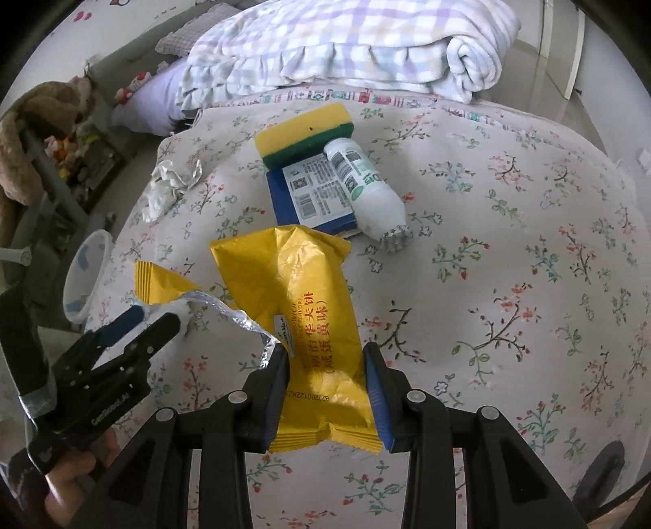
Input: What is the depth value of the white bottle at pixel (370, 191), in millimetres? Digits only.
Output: 161
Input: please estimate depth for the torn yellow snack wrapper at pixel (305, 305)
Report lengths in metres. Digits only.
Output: 0.107
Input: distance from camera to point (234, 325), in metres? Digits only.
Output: 0.186
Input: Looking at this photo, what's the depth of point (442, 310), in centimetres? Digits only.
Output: 15.7
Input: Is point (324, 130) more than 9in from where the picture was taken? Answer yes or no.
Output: no
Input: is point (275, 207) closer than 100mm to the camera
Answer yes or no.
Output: no
